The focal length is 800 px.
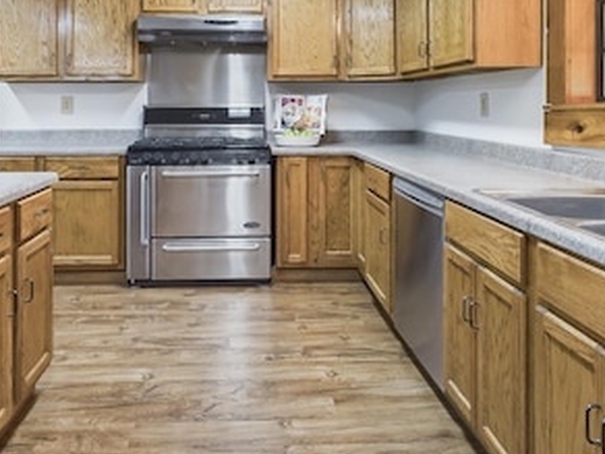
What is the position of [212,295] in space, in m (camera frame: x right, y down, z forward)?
(-0.55, 0.42, 4.89)

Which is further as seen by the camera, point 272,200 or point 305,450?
point 272,200

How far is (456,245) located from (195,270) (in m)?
2.72

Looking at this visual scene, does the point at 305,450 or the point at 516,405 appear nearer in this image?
the point at 516,405

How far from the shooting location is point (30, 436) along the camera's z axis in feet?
8.63

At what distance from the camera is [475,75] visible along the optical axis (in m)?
4.45

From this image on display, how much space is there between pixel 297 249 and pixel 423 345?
2163 millimetres

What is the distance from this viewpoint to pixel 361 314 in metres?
4.44

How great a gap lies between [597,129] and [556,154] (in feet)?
1.07

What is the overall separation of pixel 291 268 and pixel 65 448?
113 inches

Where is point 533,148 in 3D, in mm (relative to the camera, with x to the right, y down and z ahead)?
(1015, -344, 3612)

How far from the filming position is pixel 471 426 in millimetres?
2509

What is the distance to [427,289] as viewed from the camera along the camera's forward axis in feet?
10.1

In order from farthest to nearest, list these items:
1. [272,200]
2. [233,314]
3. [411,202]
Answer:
1. [272,200]
2. [233,314]
3. [411,202]

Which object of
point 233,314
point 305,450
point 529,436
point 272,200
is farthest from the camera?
point 272,200

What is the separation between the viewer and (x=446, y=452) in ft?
8.40

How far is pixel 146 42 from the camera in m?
5.39

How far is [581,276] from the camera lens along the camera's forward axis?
168cm

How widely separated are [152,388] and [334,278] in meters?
2.37

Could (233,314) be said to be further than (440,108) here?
No

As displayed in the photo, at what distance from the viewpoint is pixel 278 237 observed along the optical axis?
5249 millimetres

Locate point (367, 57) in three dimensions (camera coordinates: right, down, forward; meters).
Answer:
(0.43, -1.12, 5.42)

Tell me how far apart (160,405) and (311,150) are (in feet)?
8.71
